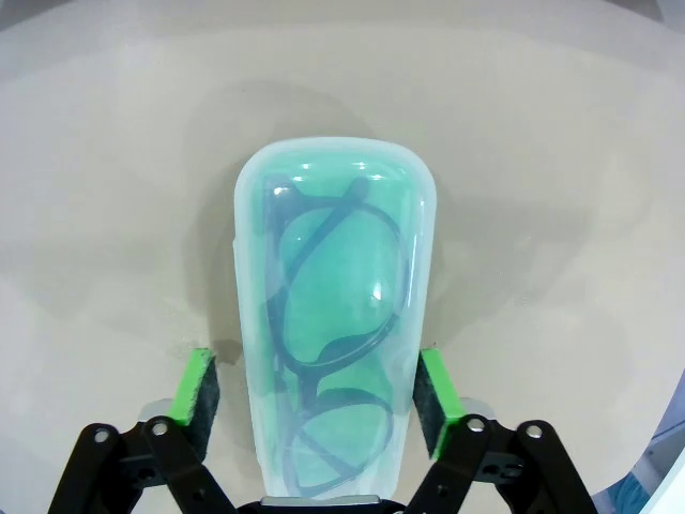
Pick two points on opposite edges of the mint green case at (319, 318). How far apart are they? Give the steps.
True size: about 6.5 cm
Edge pixels: (240, 318), (423, 318)
Size in the image = 423 - 240 = 183 px
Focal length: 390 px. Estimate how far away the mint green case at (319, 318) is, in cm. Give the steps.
Depth = focal length * true size / size in the image = 390 * 6.5 / 183 = 13.9 cm
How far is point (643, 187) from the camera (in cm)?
14.6
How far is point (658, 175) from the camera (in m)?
0.144
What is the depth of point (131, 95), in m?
0.115
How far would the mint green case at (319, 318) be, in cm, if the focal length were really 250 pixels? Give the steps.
Depth = focal length * true size / size in the image = 250 * 6.5 / 183 = 8.9 cm
